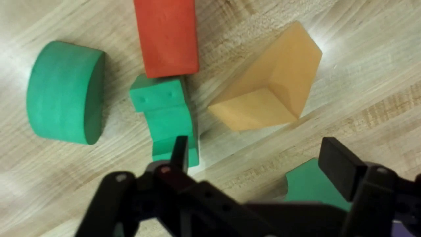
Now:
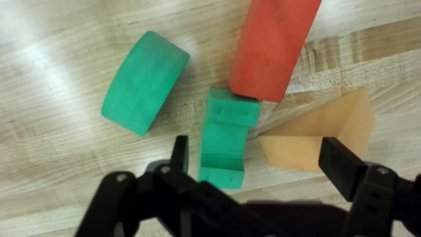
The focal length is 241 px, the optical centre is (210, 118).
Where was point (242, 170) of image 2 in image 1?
[195, 146]
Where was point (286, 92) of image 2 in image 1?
[216, 55]
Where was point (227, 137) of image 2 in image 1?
[168, 120]
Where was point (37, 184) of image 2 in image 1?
[30, 211]
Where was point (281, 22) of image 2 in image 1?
out of view
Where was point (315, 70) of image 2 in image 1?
[238, 21]
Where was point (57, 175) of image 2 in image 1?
[42, 199]
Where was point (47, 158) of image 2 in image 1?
[27, 187]
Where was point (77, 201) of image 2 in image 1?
[72, 214]
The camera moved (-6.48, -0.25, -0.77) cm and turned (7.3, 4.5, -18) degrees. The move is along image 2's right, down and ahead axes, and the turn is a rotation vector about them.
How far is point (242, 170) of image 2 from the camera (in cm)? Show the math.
Match in image 1: (195, 146)
Lens distortion: small
Corrected for the turn = (195, 146) rotated by (-7.3, -4.5, 18) degrees = (163, 168)
Shift in x = 163 - 242 = -79 px
Pixels from centre = 163 - 210 = -47 px
Depth = (focal length * move right - pixels from centre * move ahead) / shift = (241 * (-6.48) - (-47) * (-0.77)) / (-79) = (-1561.68 - 36.19) / (-79) = -1597.87 / (-79) = 20.2 cm
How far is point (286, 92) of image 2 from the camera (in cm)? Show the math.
Match in image 1: (216, 55)
Lens distortion: small
Corrected for the turn = (216, 55) rotated by (-7.3, -4.5, 18) degrees = (211, 88)
Shift in x = 211 - 286 = -75 px
Pixels from centre = 211 - 210 = 1 px
Depth = (focal length * move right - pixels from centre * move ahead) / shift = (241 * (-6.48) - 1 * (-0.77)) / (-75) = (-1561.68 - (-0.77)) / (-75) = -1560.91 / (-75) = 20.8 cm
